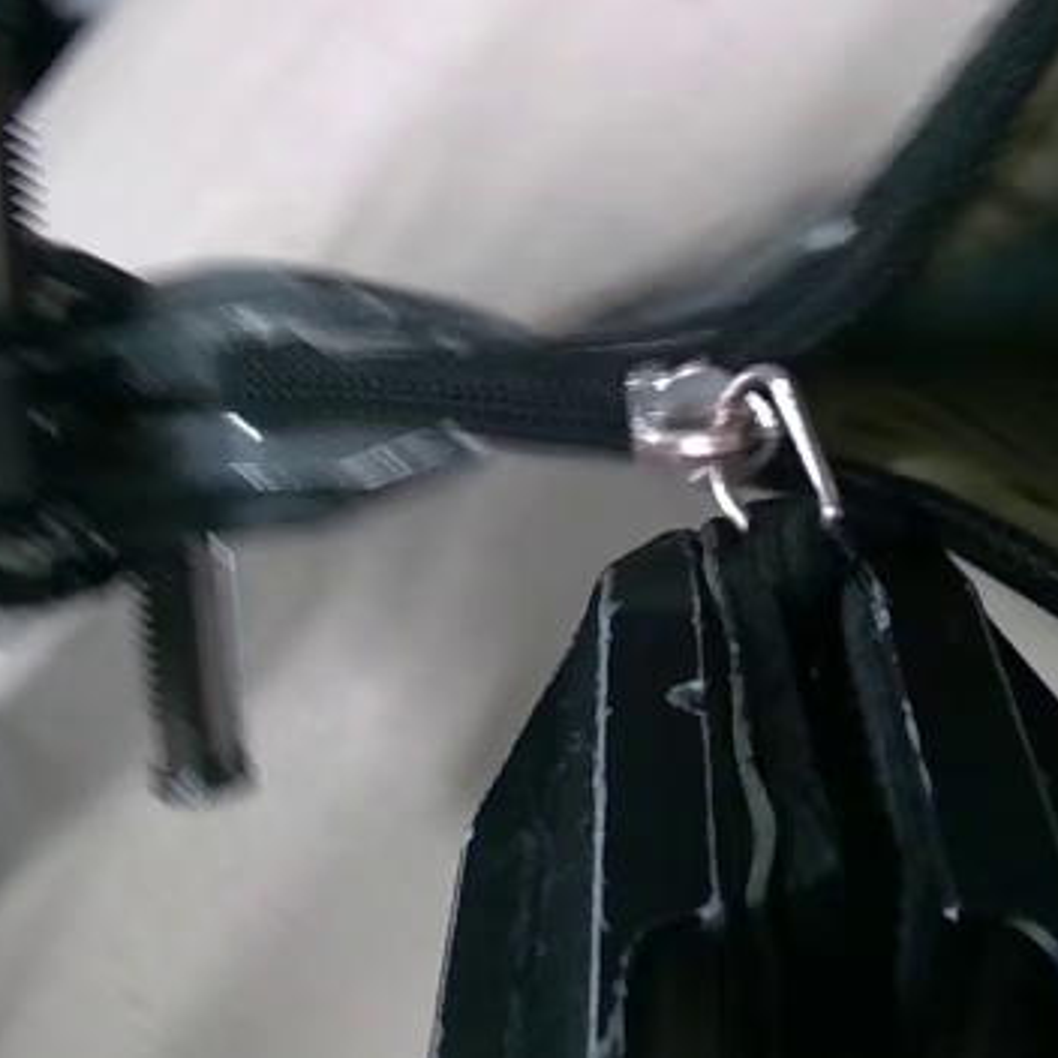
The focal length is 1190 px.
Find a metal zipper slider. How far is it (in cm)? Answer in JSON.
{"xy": [716, 425], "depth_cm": 8.5}
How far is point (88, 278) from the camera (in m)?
0.161
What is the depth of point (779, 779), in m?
0.066
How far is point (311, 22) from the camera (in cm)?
38.8
